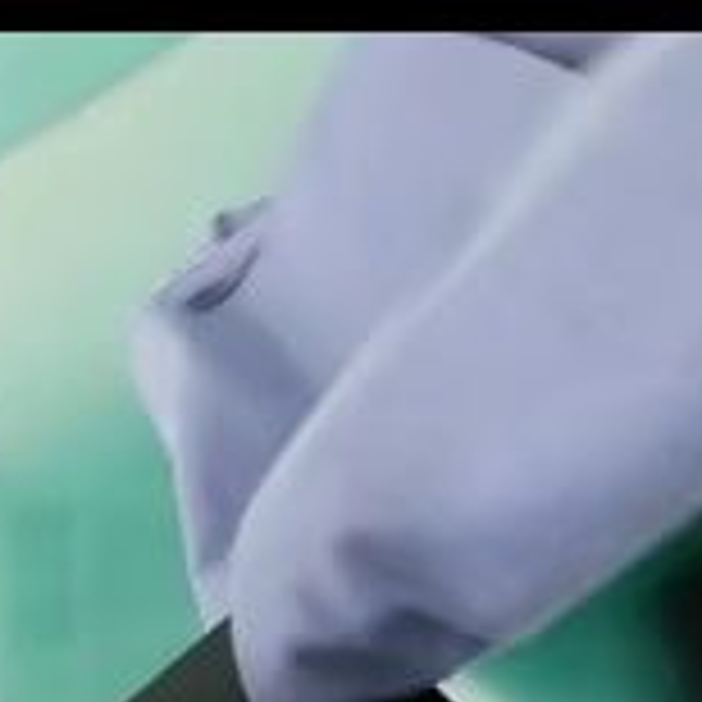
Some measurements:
**Question:** From this vantage point, how far off is pixel (x=61, y=676)? Tell me briefly.
**Answer:** 0.433 metres, roughly.

**Question:** Which lies at a shorter distance from the camera: pixel (x=202, y=695) or pixel (x=157, y=540)? Tell me briefly.
**Answer:** That's pixel (x=202, y=695).

**Question:** I wonder if pixel (x=29, y=376) is further away from the camera than pixel (x=88, y=681). Return a boolean.
**Answer:** True

**Question:** At what distance from the camera does pixel (x=2, y=517) appear? Tell me briefly.
**Answer:** Close to 0.478 metres.

**Question:** So how far is pixel (x=202, y=695) from pixel (x=61, y=676)? Tell me briefly.
**Answer:** About 0.343 metres, straight-line.

